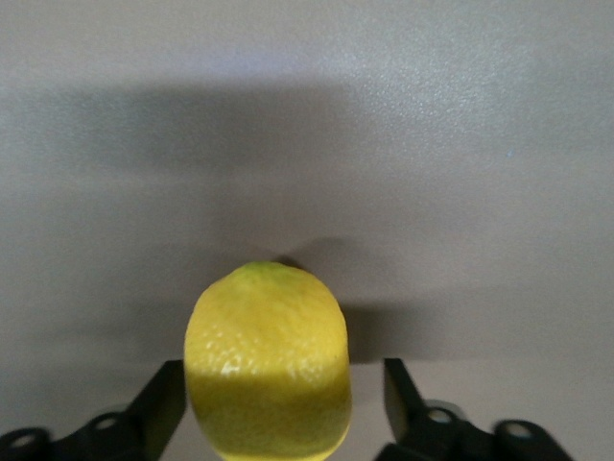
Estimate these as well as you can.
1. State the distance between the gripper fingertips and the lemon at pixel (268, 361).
4.7cm.
